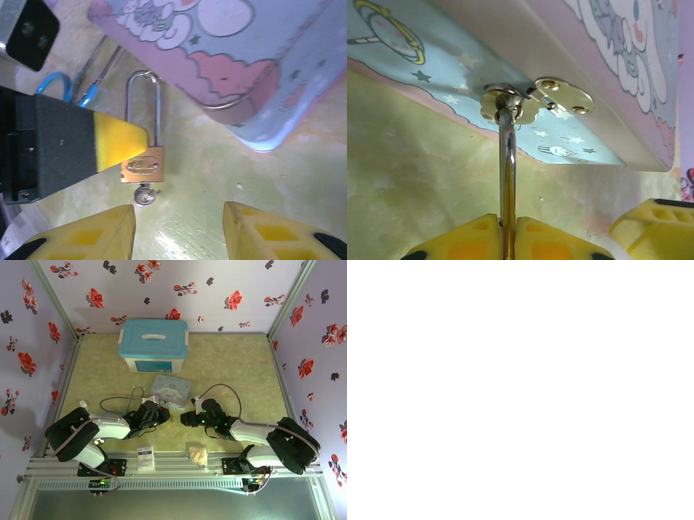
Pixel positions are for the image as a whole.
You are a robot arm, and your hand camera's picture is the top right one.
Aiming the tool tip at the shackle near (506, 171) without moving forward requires 0.0 cm left and 2.8 cm up.
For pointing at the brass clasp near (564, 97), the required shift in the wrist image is up.
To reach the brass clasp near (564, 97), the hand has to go right.
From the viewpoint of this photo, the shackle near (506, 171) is 7.4 cm away.
